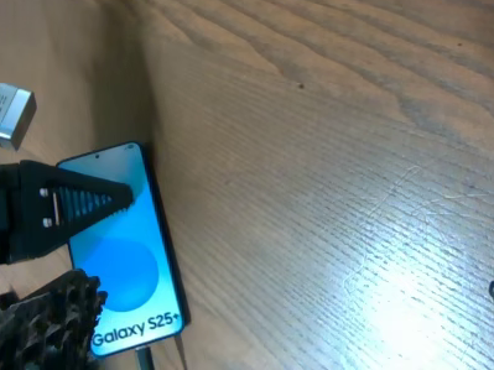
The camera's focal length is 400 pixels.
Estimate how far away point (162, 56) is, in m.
0.32
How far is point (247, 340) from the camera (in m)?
0.28
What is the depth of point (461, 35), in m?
0.19
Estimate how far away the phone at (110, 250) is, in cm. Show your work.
True size ≈ 7.5 cm
Edges: (72, 259), (168, 237)
Size in the image = √((168 − 72)² + (259 − 237)²) = 98 px
Distance from the camera = focal length × true size / size in the image = 400 × 7.5 / 98 = 30.6 cm
